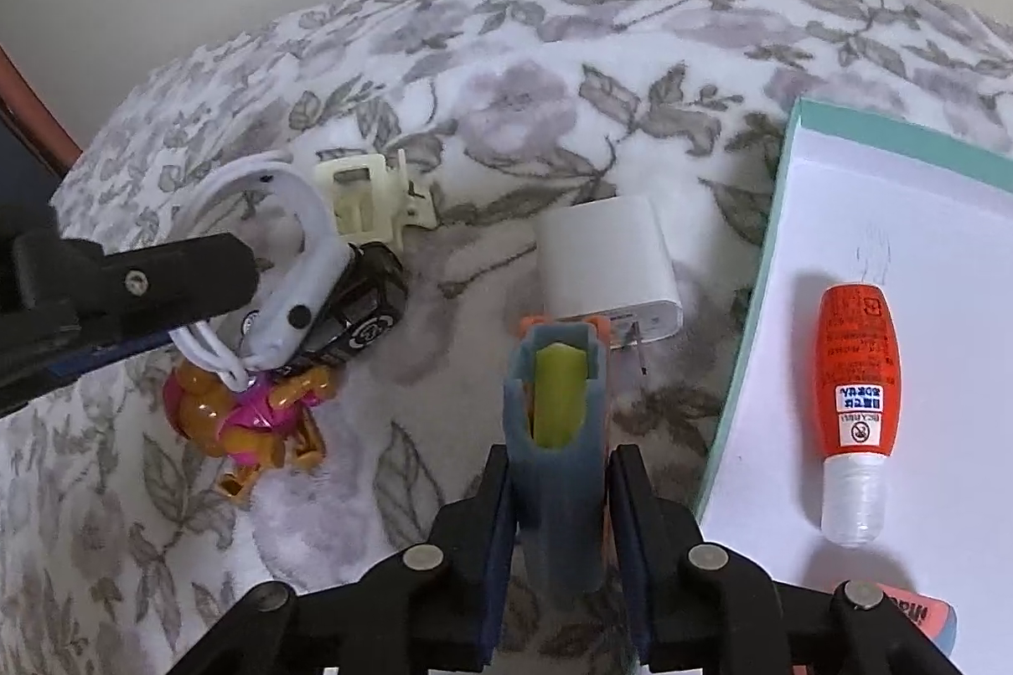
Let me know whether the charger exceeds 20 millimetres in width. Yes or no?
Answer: yes
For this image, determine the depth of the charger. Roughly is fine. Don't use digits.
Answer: one hundred fifty-nine millimetres
